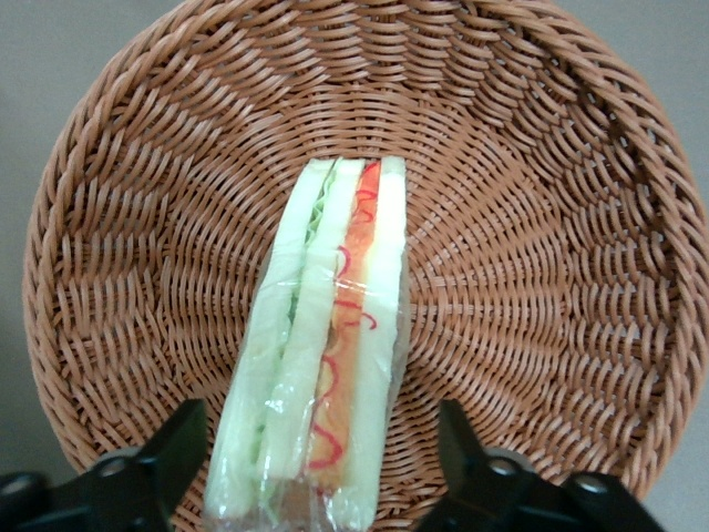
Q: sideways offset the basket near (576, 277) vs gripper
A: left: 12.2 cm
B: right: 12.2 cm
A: B
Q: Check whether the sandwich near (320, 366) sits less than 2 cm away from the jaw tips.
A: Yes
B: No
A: B
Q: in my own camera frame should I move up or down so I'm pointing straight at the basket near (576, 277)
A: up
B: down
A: A
